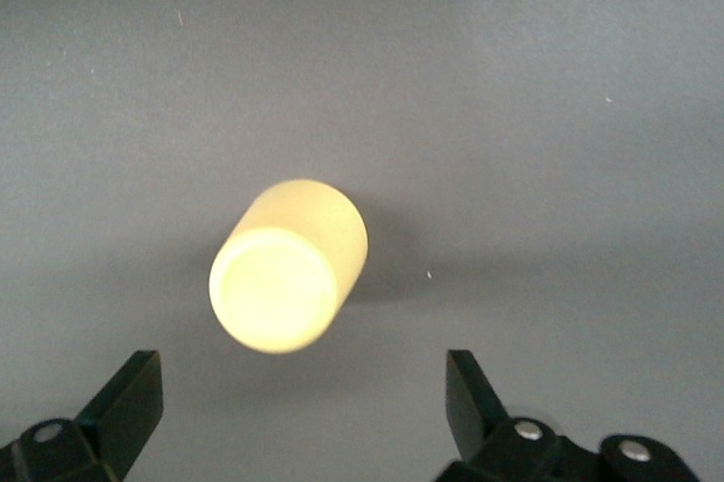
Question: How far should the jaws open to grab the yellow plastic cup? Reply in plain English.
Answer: To grasp the yellow plastic cup, the gripper must open about 6.0 cm.

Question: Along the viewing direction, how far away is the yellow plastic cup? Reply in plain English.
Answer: The yellow plastic cup appears at a camera distance of 20.3 cm.

